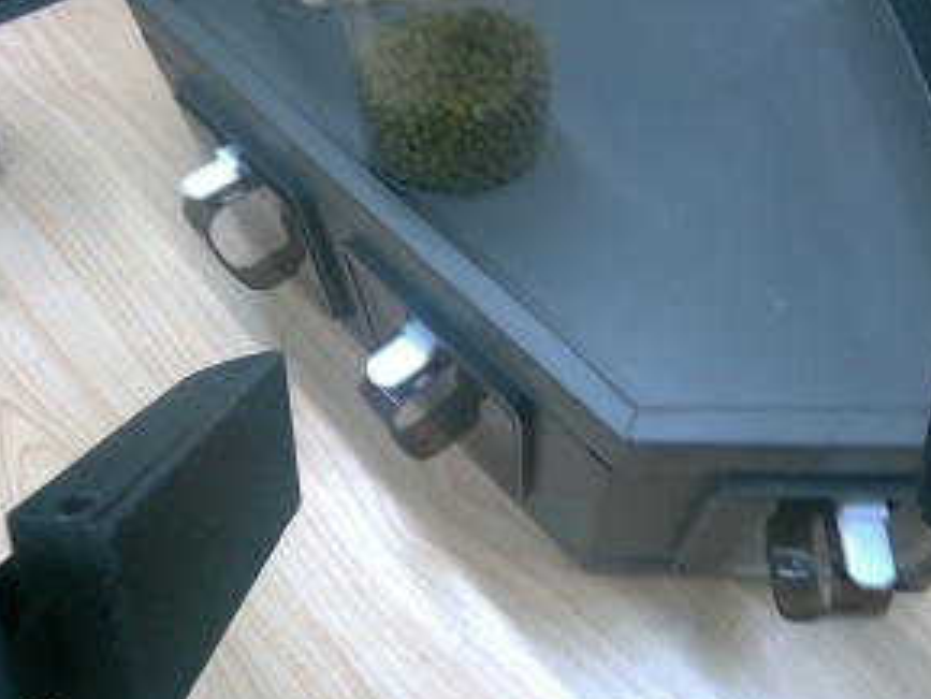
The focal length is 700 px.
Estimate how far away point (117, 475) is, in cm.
6.4
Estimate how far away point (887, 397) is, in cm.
19.0
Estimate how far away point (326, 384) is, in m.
0.319
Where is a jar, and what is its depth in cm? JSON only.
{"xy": [446, 4], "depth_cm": 17.3}
